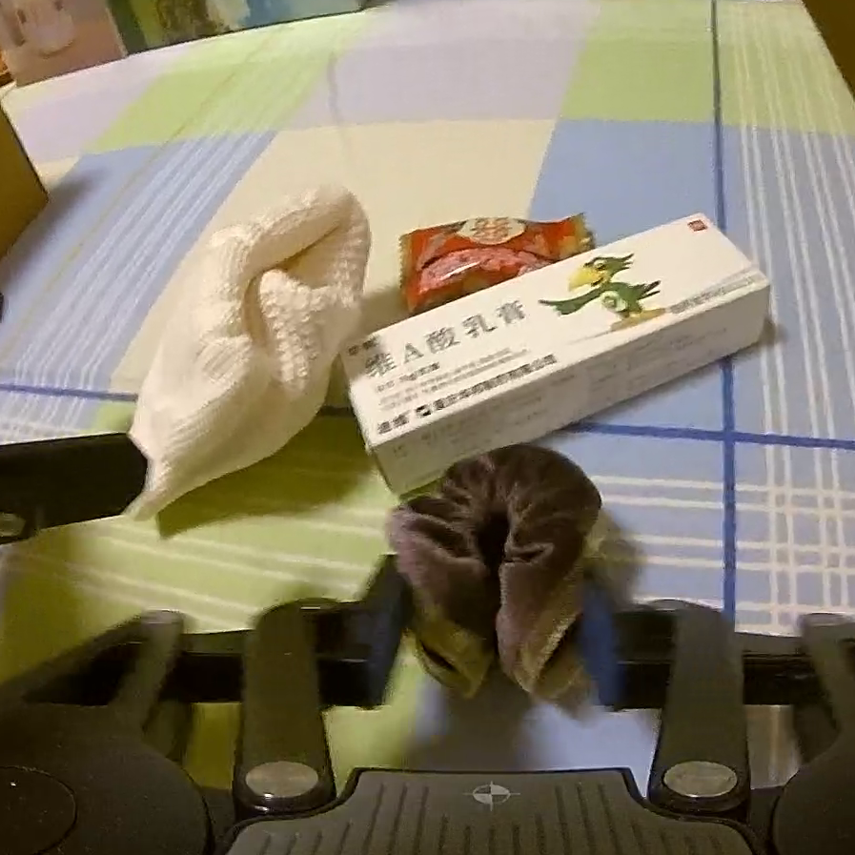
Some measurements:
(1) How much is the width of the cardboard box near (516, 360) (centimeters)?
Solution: 5 centimeters
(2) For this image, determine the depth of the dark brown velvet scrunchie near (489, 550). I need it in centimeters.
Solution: 14 centimeters
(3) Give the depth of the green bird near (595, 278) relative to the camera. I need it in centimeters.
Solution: 21 centimeters
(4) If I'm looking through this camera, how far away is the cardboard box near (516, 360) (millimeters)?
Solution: 194 millimeters
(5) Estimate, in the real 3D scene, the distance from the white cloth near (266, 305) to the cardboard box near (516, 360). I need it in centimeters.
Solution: 7 centimeters
